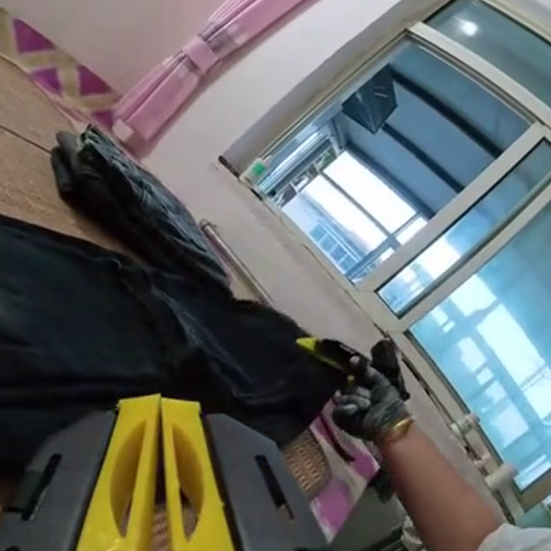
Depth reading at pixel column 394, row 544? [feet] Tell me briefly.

Around 3.7 feet.

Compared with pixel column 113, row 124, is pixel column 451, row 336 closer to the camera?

yes

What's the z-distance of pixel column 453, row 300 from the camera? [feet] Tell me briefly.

Maybe 5.6 feet.

